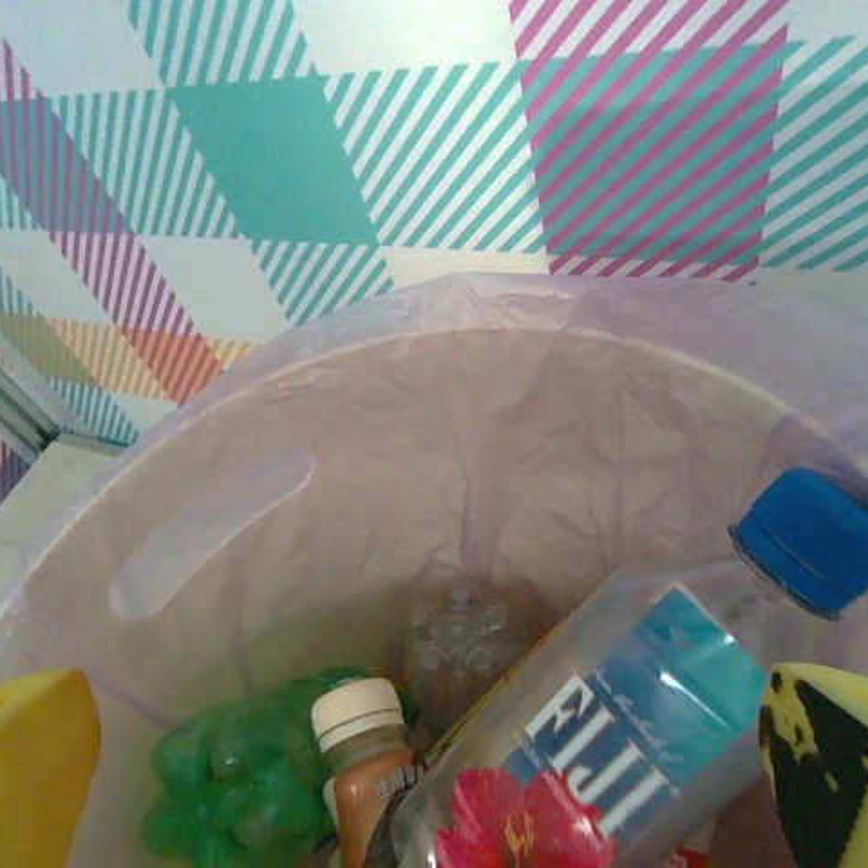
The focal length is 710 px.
Which side of the blue-capped fiji bottle near <659, 715> is the inner side, facing the crumpled green bottle near <228, 792>, in the image, left or right?
left
If the crumpled green bottle near <228, 792> and the brown white-capped bottle near <362, 751> traded places in a tray, with the brown white-capped bottle near <362, 751> moving to where the crumpled green bottle near <228, 792> is, which way in the image would the brown white-capped bottle near <362, 751> move, left or right?
left
Would pushing the blue-capped fiji bottle near <659, 715> toward the brown white-capped bottle near <362, 751> send it rightward in this image?
no
